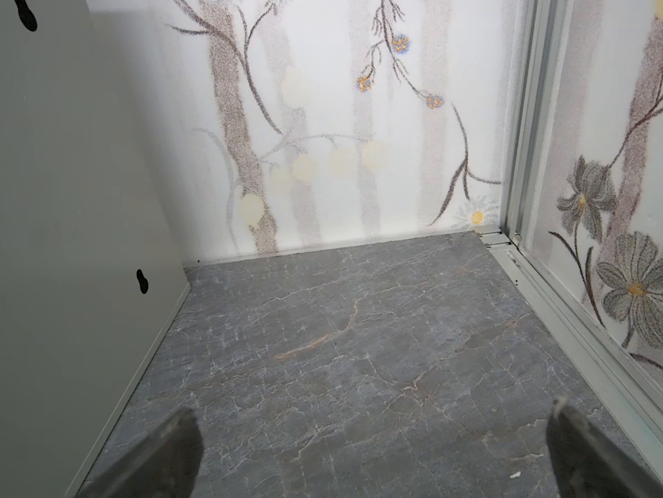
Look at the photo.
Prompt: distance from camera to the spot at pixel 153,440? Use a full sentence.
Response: In camera coordinates, the spot at pixel 153,440 has a depth of 0.086 meters.

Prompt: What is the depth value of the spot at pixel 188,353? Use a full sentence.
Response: The camera depth at the spot at pixel 188,353 is 0.380 meters.

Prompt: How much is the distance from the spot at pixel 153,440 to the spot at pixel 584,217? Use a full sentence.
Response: The spot at pixel 584,217 lies at a distance from the spot at pixel 153,440 of about 0.461 meters.

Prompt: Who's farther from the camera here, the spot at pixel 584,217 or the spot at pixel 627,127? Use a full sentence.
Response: Of the spot at pixel 584,217 and the spot at pixel 627,127, the camera is farther from the spot at pixel 584,217.

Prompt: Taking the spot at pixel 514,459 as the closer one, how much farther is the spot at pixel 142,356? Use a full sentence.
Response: Along the viewing axis, the spot at pixel 142,356 lies beyond the spot at pixel 514,459 by 0.118 meters.

